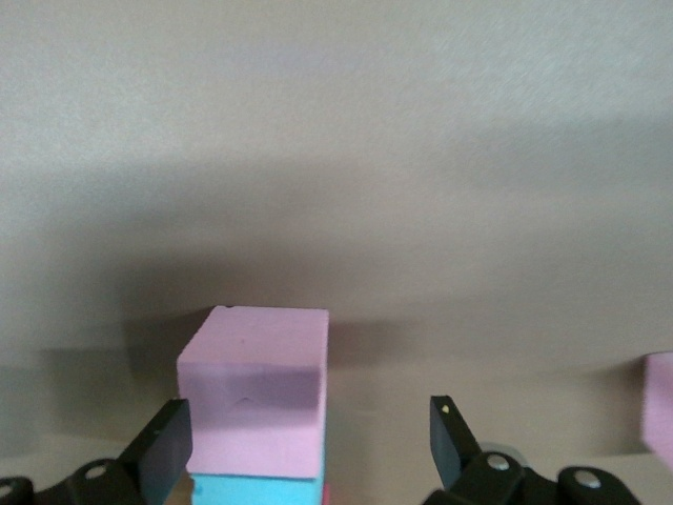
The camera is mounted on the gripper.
How far do you reckon point (94,347) is from point (174,140)? [cm] No need to be exact. Reply in plain English.
Answer:
The real-world distance between point (94,347) and point (174,140) is approximately 13 cm.
How far off is point (174,140) from whoever took this picture? [cm] No need to be exact. Reply in plain English.
Answer:
The z-distance from the camera to point (174,140) is 20 cm.
Given point (94,347) and point (654,94), return the one farther from the camera. Reply in plain English.
Answer:
Between point (94,347) and point (654,94), the more distant from the lens is point (94,347).
From where this photo was taken, how far away is point (282,256)? [cm] No need to be exact. Reply in plain English.
Answer:
The camera sees point (282,256) at a depth of 21 cm.
Distance of point (4,134) from the lens? [cm] No need to be exact. Reply in plain English.
Answer:
By my estimate, point (4,134) is 20 cm from the camera.
I need the actual distance from point (654,94) to point (102,86), not the on-screen one. [cm] No need to be exact. Reply in plain English.
Answer:
distance from point (654,94) to point (102,86) is roughly 26 cm
